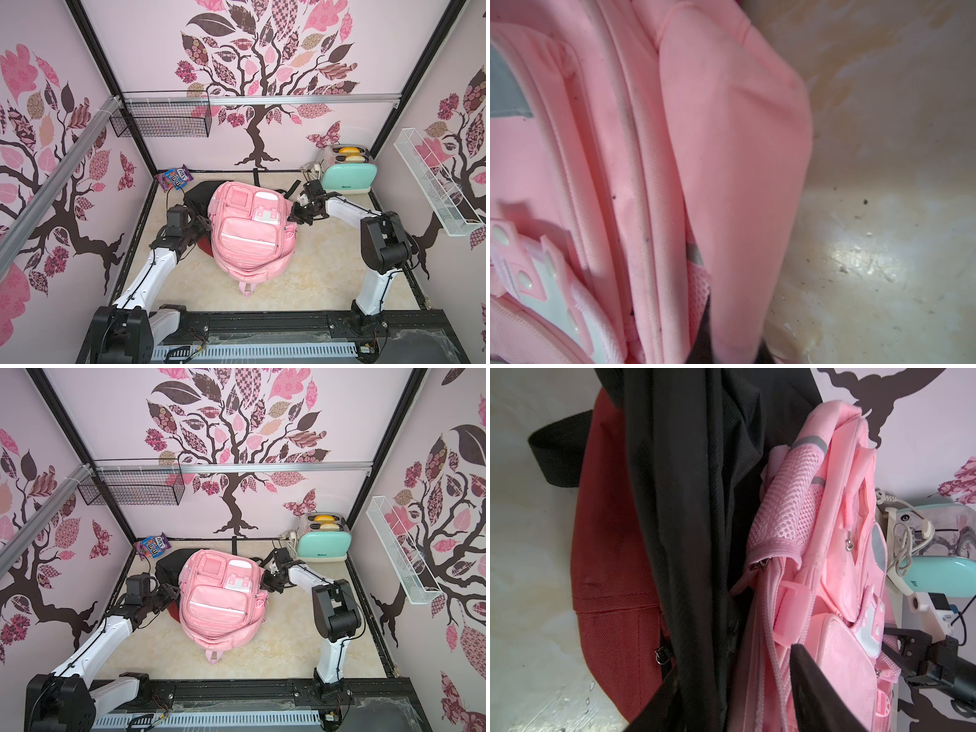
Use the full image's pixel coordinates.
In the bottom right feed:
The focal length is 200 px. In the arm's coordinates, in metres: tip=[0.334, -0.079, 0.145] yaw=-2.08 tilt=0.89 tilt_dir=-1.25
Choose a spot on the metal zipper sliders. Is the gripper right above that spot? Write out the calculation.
Metal zipper sliders: at (760, 564)
Spot straight below the gripper: (654, 616)
Offset right in the image ≈ 0.019 m
Offset up in the image ≈ 0.042 m
Image right, in the arm's axes = (cos(yaw), sin(yaw)) = (cos(-2.08), sin(-2.08)) = (-0.487, -0.873)
Image up, in the arm's axes = (-sin(yaw), cos(yaw)) = (0.873, -0.487)
Move = offset right × image right + offset up × image up = 0.019 × (-0.487, -0.873) + 0.042 × (0.873, -0.487) = (0.027, -0.037) m
Goal = tip + move = (0.334, -0.079) + (0.027, -0.037) = (0.361, -0.116) m
Length of the move = √(0.027² + (-0.037)²) = 0.046 m
Lined up (within 0.02 m)? 0.046 ≥ 0.02, so no
